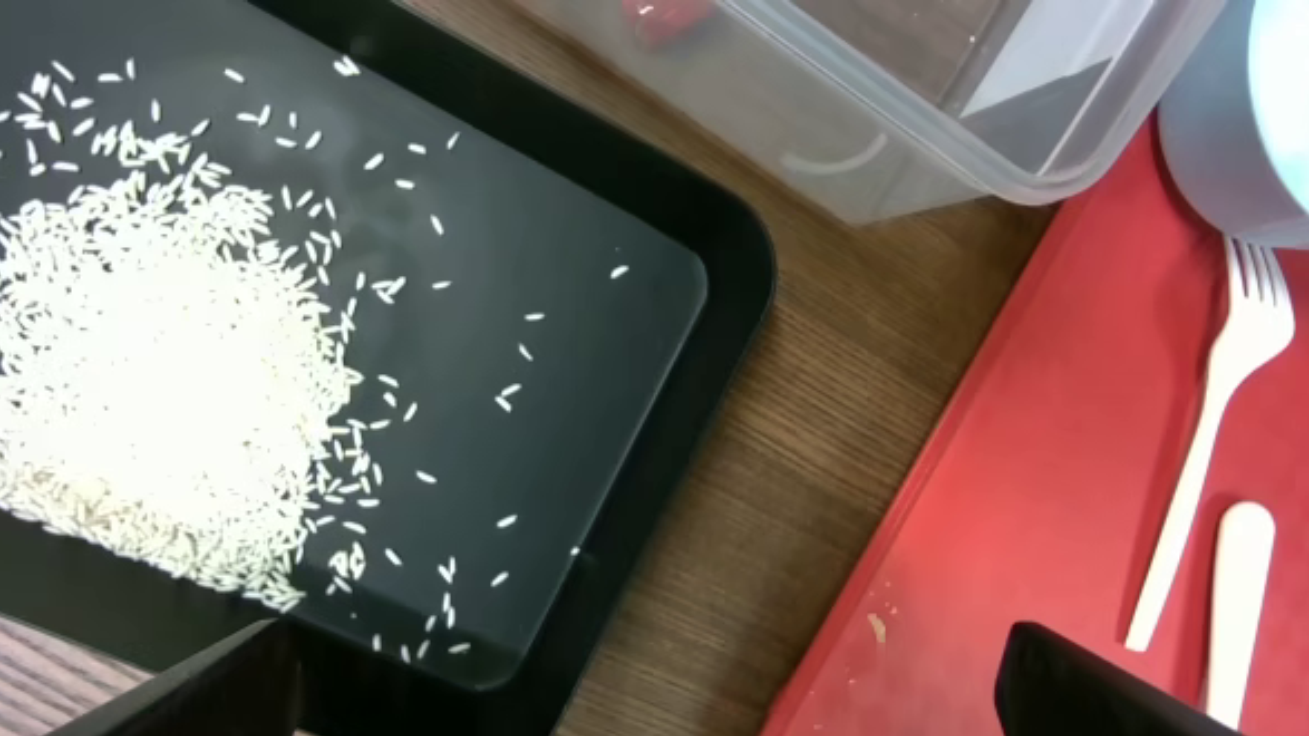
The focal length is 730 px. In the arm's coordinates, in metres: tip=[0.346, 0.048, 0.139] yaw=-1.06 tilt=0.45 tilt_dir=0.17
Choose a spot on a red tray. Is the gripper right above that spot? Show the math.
Red tray: pixel (1017, 534)
Spot straight below the gripper: (582, 487)
Gap right in the image ≈ 0.163 m
Gap up in the image ≈ -0.020 m
Image right, in the arm's axes = (cos(yaw), sin(yaw)) = (cos(-1.06), sin(-1.06)) = (0.489, -0.872)
Image up, in the arm's axes = (-sin(yaw), cos(yaw)) = (0.872, 0.489)
Move = gap right × image right + gap up × image up = 0.163 × (0.489, -0.872) + (-0.020) × (0.872, 0.489) = (0.062, -0.152) m
New position = tip + move = (0.346, 0.048) + (0.062, -0.152) = (0.408, -0.104) m
Distance to move = √(0.062² + (-0.152)²) = 0.164 m
Lined up (within 0.02 m)? 0.164 ≥ 0.02, so no
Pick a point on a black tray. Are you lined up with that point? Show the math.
Black tray: pixel (458, 717)
Spot straight below the gripper: (582, 487)
Gap right in the image ≈ -0.039 m
Gap up in the image ≈ -0.071 m
Image right, in the arm's axes = (cos(yaw), sin(yaw)) = (cos(-1.06), sin(-1.06)) = (0.489, -0.872)
Image up, in the arm's axes = (-sin(yaw), cos(yaw)) = (0.872, 0.489)
Move = gap right × image right + gap up × image up = -0.039 × (0.489, -0.872) + (-0.071) × (0.872, 0.489) = (-0.081, -0.001) m
New position = tip + move = (0.346, 0.048) + (-0.081, -0.001) = (0.265, 0.047) m
Distance to move = √((-0.081)² + (-0.001)²) = 0.081 m
Lined up (within 0.02 m)? 0.081 ≥ 0.02, so no
